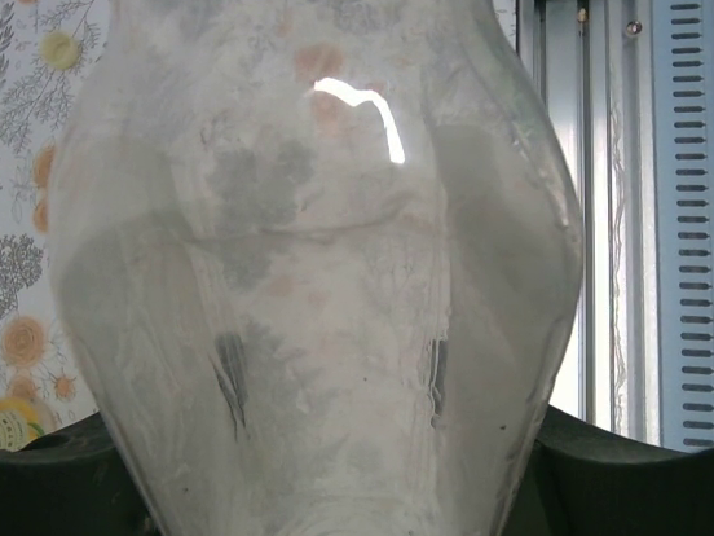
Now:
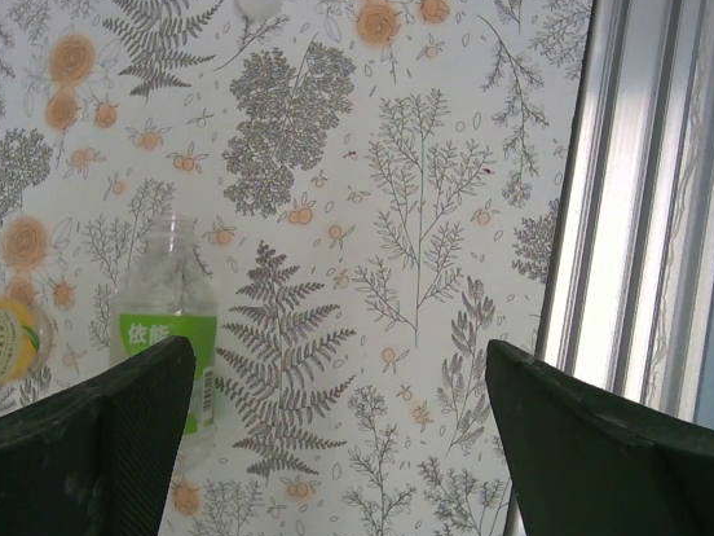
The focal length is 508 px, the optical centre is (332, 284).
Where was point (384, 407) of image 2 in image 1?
[380, 458]
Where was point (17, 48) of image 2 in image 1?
[2, 162]
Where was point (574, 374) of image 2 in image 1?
[549, 406]
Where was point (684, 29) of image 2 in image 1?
[596, 91]
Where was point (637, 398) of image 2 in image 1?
[605, 420]
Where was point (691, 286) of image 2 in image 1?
[639, 314]
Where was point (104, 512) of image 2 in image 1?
on the gripper
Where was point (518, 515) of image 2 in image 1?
out of view
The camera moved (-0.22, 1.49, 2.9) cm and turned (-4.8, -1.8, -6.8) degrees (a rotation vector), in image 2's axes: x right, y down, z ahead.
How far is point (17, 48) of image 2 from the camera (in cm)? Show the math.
Same point in image 1: (2, 162)
Lens distortion: small
Without the rotation = (2, 162) rotated by (4.8, 1.8, 6.8) degrees = (35, 81)
Parallax in y = 81 - 48 = 33 px
Pixels from centre = 81 - 284 = -203 px
Depth = (focal length · move down - pixels from centre · move ahead) / parallax = (508 · 1.49 - (-203) · 2.9) / 33 = (756.92 - (-588.7)) / 33 = 1345.62 / 33 = 40.8 cm
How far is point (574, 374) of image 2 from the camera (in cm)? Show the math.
Same point in image 1: (549, 406)
Lens distortion: small
Without the rotation = (549, 406) rotated by (4.8, 1.8, 6.8) degrees = (550, 389)
Parallax in x = 550 - 574 = -24 px
Pixels from centre = 550 - 332 = 218 px
Depth = (focal length · move right - pixels from centre · move ahead) / parallax = (508 · (-0.22) - 218 · 2.9) / (-24) = (-111.76 - 632.2) / (-24) = -743.96 / (-24) = 31.0 cm
